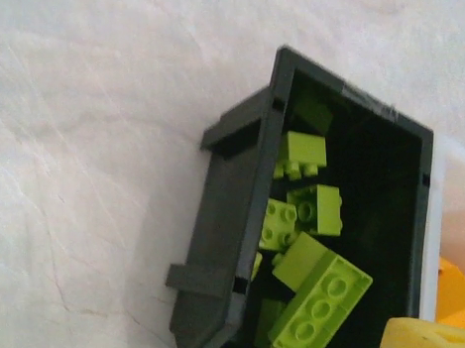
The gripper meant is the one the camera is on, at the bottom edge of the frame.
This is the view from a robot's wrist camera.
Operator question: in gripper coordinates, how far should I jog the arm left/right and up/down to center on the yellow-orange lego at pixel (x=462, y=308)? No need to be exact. Move the gripper 0.19 metres to the right and 0.11 metres down.
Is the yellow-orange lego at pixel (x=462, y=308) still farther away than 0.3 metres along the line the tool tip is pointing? No.
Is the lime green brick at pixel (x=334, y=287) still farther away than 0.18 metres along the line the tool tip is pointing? No.
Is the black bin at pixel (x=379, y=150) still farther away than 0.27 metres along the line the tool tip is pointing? No.
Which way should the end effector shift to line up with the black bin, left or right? Confirmed: right.
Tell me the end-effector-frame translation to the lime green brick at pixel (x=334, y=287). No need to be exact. The hand-frame displacement from the fingertips to the lime green brick at pixel (x=334, y=287) is 0.09 metres to the right, 0.08 metres down and 0.11 metres forward.
